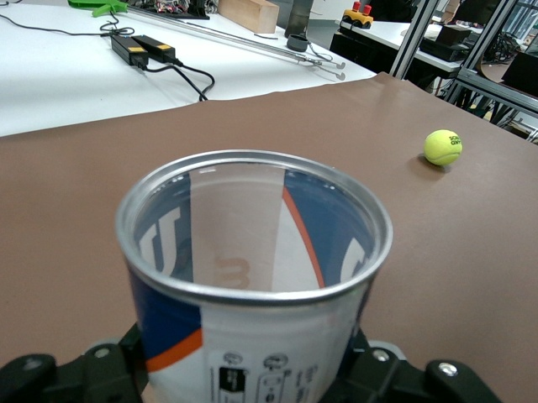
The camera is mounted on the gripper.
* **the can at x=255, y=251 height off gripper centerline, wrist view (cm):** 3.9 up
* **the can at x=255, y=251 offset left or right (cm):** 0.2 to the right
